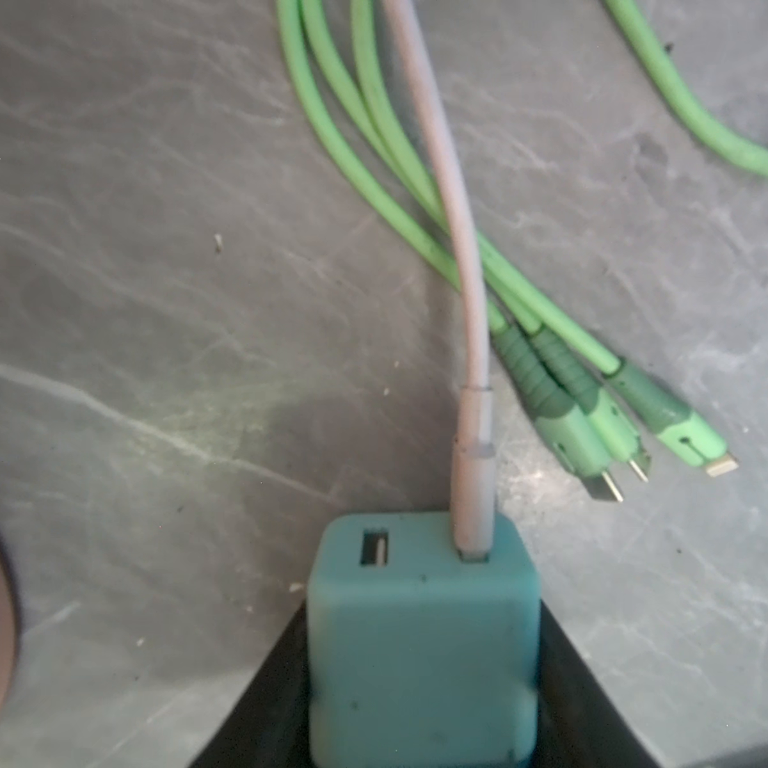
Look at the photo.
If the green plug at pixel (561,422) rolls and bumps the teal USB charger block at pixel (420,622), does the teal USB charger block at pixel (420,622) get pushed left or right as the camera sees it?
Answer: left
To approach the teal USB charger block at pixel (420,622) from the side facing the green plug, do I come in from the left or right, in the camera view?
Answer: right
